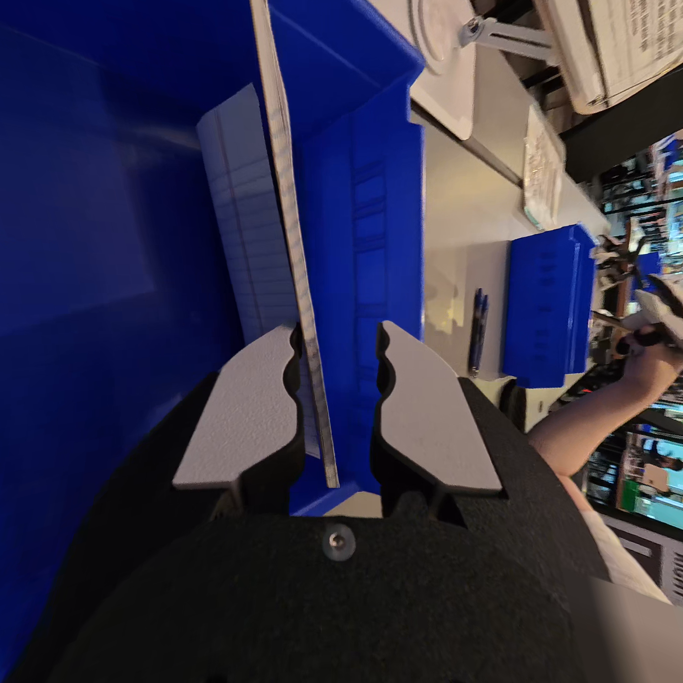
Prompt: Please give distance of point (x=286, y=134) from point (x=295, y=16). I need it in centimeters.
Response: The Euclidean distance from point (x=286, y=134) to point (x=295, y=16) measures 7.4 cm.

Prompt: I want to know how far point (x=581, y=152) is from the camera. I need it in centimeters.
Response: Point (x=581, y=152) is at a depth of 108.1 cm.

Prompt: Depth to point (x=428, y=311), please. I need it in centimeters.
Response: The camera sees point (x=428, y=311) at a depth of 37.7 cm.

Prompt: camera to point (x=593, y=188) distance pls
I need it in centimeters.
Response: The camera is separated from point (x=593, y=188) by 438.7 cm.

Prompt: Depth estimate for point (x=295, y=16), please. I need it in centimeters.
Response: The camera sees point (x=295, y=16) at a depth of 13.1 cm.

Prompt: Quick one: depth of point (x=437, y=591)? I need it in centimeters.
Response: The picture puts point (x=437, y=591) at a depth of 4.4 cm.

Prompt: Estimate the camera's range to point (x=571, y=263). I need it in centimeters.
Response: The distance from the camera to point (x=571, y=263) comes out to 47.9 cm.

